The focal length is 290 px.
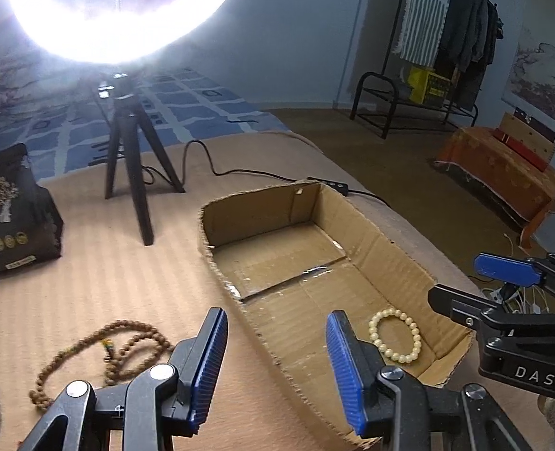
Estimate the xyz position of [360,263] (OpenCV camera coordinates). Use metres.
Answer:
(0.097, 0.044, 0.329)

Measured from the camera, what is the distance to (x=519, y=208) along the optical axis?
110.2cm

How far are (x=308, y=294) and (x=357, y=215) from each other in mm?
106

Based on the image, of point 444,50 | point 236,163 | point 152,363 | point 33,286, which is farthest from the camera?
point 444,50

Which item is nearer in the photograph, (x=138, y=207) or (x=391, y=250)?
(x=391, y=250)

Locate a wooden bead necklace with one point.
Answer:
(111, 349)

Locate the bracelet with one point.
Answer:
[374, 332]

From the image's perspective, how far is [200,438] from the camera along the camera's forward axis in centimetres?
17.3

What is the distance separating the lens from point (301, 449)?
6.96 inches

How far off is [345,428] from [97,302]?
26.3 centimetres

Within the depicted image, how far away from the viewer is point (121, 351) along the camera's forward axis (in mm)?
211

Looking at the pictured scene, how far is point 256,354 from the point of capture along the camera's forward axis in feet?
0.782

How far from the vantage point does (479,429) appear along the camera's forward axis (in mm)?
46

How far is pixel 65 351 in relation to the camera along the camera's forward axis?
196 millimetres

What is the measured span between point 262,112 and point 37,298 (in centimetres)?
70.8

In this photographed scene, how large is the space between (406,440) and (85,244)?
0.376 metres

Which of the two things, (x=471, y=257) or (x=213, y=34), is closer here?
(x=471, y=257)

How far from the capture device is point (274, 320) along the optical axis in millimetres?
264

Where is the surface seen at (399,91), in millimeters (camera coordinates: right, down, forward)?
(738, -826, 1535)

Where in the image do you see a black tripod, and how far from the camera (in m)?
(135, 166), 0.304 m
